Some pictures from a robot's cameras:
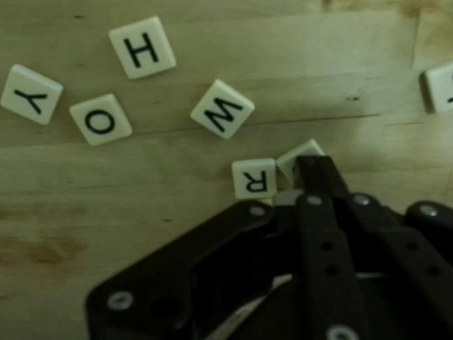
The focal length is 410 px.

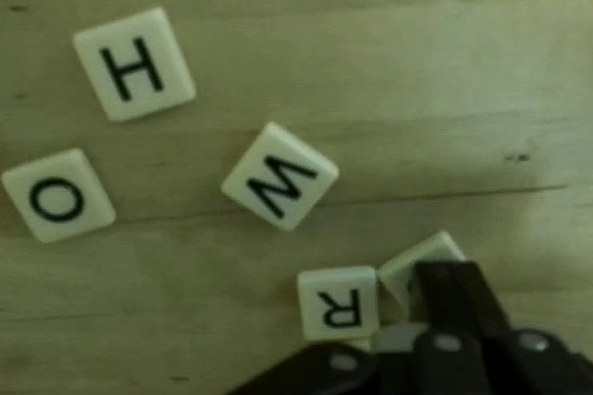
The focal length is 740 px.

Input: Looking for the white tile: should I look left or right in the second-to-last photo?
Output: left
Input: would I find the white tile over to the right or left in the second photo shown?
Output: left
